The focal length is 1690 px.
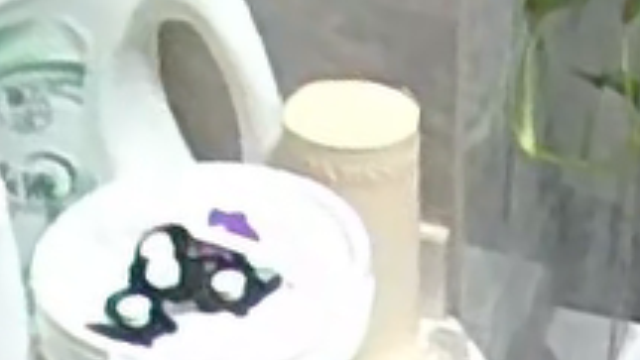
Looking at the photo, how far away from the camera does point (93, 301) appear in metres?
0.641

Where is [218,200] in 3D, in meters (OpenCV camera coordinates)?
(-0.040, 0.008, 0.684)

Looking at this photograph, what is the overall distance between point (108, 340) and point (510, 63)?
0.953ft

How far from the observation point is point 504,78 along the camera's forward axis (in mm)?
829

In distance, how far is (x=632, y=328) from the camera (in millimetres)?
1429

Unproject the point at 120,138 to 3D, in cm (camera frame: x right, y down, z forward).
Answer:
(-8.4, -1.7, 72.6)

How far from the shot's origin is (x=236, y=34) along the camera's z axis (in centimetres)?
71.7

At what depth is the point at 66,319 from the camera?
2.076 feet

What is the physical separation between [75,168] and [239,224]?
0.100 m

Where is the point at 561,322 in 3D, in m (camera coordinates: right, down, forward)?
(0.206, 0.122, 1.432)

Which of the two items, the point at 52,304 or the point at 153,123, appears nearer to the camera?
the point at 52,304

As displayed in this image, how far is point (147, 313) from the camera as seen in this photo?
2.076 feet

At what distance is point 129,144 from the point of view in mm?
729

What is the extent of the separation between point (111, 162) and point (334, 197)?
102mm

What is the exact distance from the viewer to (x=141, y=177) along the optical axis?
0.716 m

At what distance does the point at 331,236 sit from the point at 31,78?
141 mm

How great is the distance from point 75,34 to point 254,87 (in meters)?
0.077

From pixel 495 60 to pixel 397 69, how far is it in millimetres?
73

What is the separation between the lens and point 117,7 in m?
0.696
